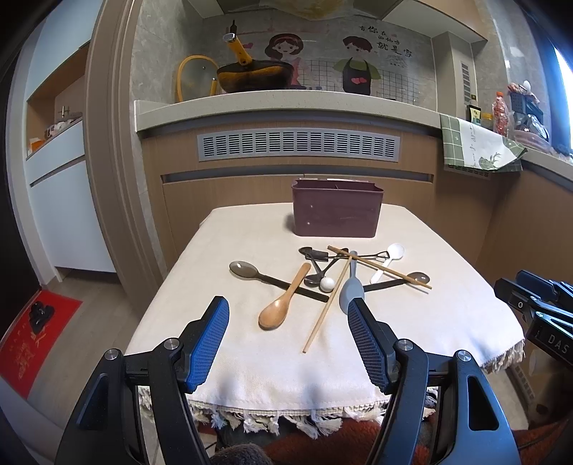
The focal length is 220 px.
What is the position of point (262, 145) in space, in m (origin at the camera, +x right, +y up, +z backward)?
(-0.069, 0.265, -0.563)

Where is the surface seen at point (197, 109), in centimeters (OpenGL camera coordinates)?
(-24.2, 35.6, -48.2)

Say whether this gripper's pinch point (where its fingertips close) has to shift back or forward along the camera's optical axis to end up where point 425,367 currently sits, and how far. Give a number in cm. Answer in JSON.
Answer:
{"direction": "back", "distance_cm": 7.4}

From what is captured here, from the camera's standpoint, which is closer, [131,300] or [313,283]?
[313,283]

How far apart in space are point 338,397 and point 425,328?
15.0 centimetres

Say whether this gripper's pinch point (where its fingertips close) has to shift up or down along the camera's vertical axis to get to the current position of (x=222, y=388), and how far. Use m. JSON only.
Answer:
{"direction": "down", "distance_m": 0.111}

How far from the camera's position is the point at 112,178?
45.6 centimetres

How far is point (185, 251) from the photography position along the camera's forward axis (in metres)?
0.417

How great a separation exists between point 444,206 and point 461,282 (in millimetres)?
469

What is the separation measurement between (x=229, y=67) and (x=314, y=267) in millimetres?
726

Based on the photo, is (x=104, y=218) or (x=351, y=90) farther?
(x=351, y=90)

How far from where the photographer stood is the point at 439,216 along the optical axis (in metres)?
0.660

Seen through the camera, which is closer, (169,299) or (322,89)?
(169,299)

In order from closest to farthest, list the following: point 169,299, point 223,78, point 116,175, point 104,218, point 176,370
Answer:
1. point 176,370
2. point 169,299
3. point 116,175
4. point 104,218
5. point 223,78

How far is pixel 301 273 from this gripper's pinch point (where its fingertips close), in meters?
0.208

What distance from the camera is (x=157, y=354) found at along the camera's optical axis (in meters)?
0.065

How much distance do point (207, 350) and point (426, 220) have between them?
79.6cm

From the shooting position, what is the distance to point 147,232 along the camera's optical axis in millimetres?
607

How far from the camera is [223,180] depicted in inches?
23.88

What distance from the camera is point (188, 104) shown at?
0.471 m

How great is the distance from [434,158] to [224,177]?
0.675 metres

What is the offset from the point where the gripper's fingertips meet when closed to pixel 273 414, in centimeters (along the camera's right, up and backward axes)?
(-1.3, -12.8, -3.0)

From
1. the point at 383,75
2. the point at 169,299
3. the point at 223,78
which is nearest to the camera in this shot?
the point at 169,299

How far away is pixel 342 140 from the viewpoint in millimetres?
556

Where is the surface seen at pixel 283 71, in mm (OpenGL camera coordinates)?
(-13, 611, -614)

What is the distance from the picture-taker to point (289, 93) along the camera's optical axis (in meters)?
0.475

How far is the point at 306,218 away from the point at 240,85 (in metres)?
0.584
